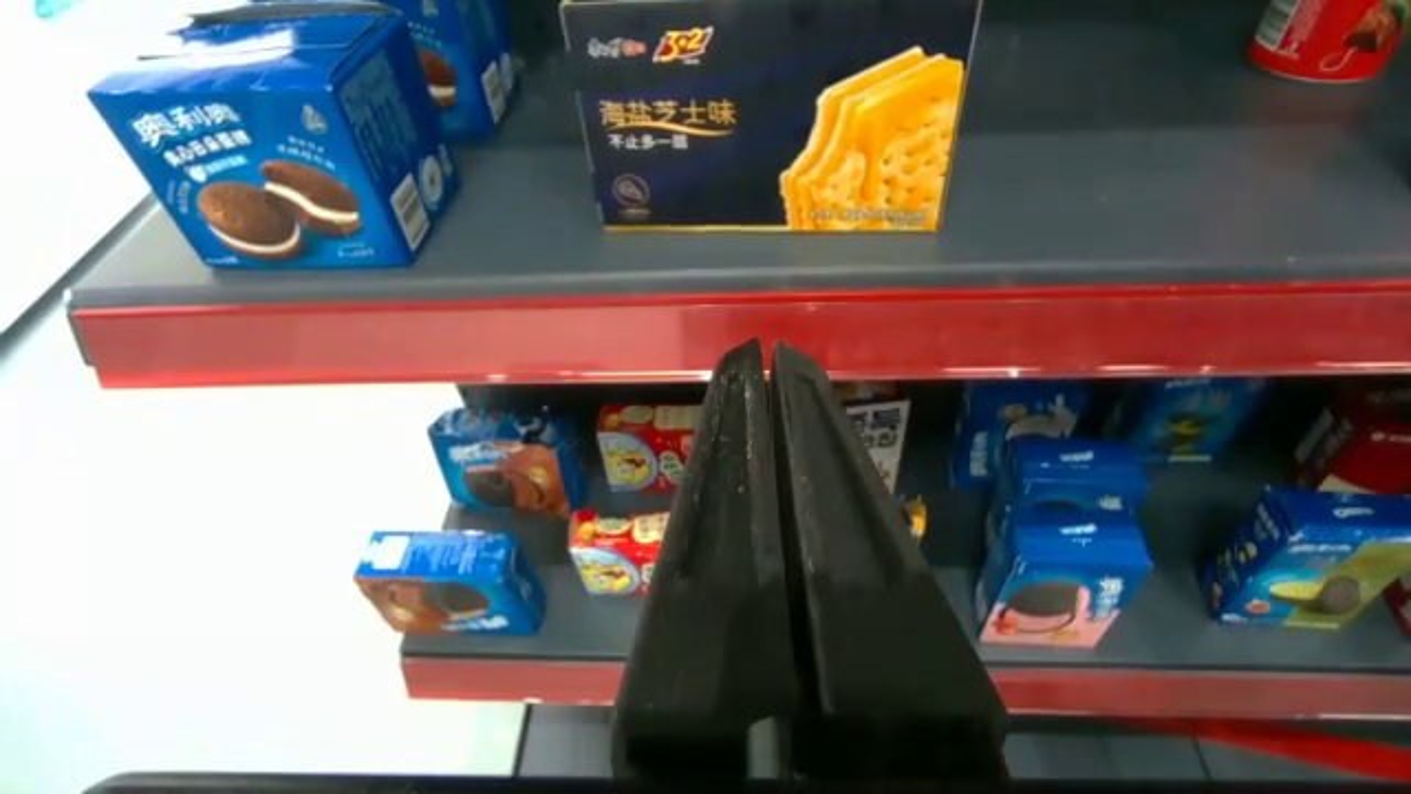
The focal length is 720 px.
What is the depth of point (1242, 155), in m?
0.336
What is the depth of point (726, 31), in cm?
21.1
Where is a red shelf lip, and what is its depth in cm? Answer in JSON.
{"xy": [1262, 327], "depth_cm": 23.7}
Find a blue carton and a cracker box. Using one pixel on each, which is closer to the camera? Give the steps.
Blue carton: at (448, 583), depth ≈ 56.6 cm
Cracker box: at (772, 106), depth ≈ 22.6 cm
Depths: 22.6 < 56.6
Answer: cracker box
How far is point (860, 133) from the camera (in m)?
0.232
